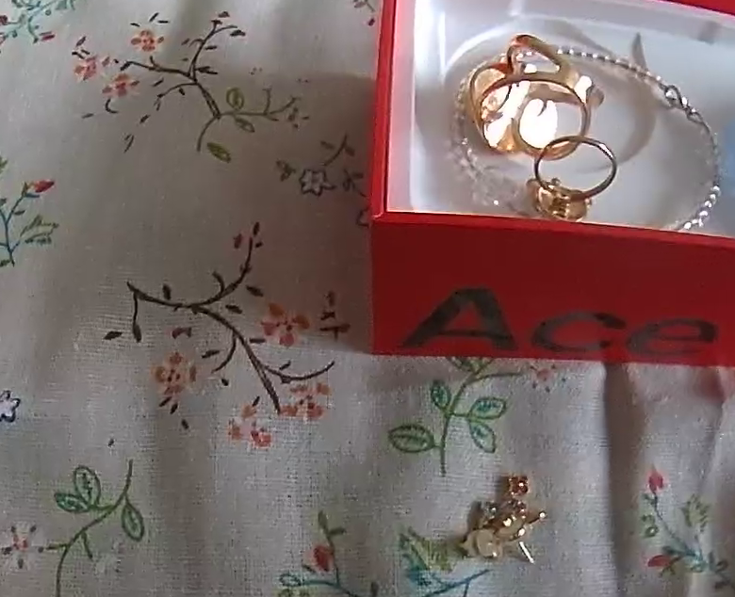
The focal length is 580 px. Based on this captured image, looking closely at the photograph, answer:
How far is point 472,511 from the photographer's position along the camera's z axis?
14.5 cm

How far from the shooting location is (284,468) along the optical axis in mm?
147

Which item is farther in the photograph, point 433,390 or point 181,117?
point 181,117

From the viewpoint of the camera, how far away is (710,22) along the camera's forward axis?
0.164m

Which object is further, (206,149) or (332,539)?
(206,149)

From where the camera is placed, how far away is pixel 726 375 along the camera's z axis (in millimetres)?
160

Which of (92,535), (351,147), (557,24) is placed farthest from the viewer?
(351,147)

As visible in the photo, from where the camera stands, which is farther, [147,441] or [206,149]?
[206,149]

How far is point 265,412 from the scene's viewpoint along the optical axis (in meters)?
0.152

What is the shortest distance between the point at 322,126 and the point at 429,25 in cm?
4.6

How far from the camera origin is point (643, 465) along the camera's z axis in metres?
0.151

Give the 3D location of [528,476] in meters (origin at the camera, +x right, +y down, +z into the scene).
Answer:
(0.036, 0.040, 0.150)

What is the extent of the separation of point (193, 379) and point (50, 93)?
115mm

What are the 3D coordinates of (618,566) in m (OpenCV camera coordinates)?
(0.057, 0.060, 0.140)

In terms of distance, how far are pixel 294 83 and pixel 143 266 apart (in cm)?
7.4

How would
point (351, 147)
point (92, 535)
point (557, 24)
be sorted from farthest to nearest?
point (351, 147)
point (557, 24)
point (92, 535)

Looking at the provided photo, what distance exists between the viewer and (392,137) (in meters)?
0.135

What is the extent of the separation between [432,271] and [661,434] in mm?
74

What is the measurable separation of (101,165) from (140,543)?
10.5 centimetres

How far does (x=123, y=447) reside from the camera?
5.80 inches

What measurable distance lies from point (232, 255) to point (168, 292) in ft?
0.060

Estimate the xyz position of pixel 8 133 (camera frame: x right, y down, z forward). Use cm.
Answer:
(-11.2, -5.6, 19.1)

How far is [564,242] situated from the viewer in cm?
11.8
